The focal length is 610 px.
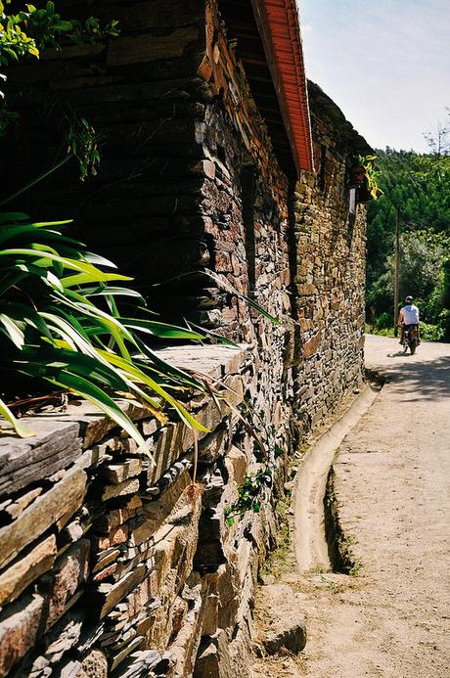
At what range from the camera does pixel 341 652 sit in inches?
155

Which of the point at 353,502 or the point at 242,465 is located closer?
the point at 242,465

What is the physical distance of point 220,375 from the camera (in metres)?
2.20

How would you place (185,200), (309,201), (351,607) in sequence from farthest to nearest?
(309,201) → (351,607) → (185,200)

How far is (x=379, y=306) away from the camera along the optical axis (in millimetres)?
34094

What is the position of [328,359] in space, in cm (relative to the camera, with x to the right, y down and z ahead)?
(165, 33, 977)

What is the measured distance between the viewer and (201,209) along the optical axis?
2.98m

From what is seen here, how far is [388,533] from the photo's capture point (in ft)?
18.5

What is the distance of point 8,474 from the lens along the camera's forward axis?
3.32 ft

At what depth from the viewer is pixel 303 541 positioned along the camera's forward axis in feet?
19.7

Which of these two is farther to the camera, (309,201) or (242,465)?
(309,201)

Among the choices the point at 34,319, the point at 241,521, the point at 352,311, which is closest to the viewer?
the point at 34,319

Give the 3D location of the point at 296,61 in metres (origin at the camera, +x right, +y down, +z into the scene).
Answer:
(0.45, -1.73, 3.80)

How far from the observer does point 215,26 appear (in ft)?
10.8

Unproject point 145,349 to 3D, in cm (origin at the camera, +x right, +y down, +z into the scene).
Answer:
(-23, 3, 179)

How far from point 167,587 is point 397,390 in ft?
34.4

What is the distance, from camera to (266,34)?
345 cm

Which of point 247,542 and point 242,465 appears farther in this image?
point 247,542

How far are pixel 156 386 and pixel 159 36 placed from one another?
2.20 meters

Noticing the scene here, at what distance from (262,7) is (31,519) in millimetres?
3011

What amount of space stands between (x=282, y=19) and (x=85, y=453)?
2914 mm

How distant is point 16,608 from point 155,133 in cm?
248

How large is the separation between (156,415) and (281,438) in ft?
17.0
